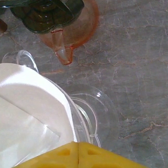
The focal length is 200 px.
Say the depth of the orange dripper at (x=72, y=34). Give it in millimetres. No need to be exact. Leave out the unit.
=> 301
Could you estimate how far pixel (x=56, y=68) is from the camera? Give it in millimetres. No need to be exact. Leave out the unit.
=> 315
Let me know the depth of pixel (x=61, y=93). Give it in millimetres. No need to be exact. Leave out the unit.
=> 107
